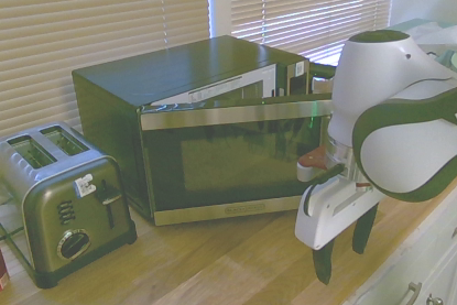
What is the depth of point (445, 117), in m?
0.362
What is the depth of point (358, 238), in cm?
66.1
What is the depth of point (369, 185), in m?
0.551
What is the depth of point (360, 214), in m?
0.588
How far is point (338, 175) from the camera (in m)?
0.537
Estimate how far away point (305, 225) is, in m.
0.527
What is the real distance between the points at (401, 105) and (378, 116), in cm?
2.3
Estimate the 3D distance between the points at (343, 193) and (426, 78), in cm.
16.7
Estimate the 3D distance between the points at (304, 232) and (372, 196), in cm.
12.4
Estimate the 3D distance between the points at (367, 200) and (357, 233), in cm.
9.6
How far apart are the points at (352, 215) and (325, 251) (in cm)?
6.0
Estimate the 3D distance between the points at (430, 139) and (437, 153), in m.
0.014
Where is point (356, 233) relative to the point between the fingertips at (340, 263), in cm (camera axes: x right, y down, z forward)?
2.6, -3.9, 1.7
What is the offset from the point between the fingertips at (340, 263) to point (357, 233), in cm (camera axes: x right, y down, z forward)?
2.8, -4.0, 1.5
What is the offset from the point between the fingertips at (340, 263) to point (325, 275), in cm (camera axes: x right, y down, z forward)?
-2.9, 0.2, -4.4
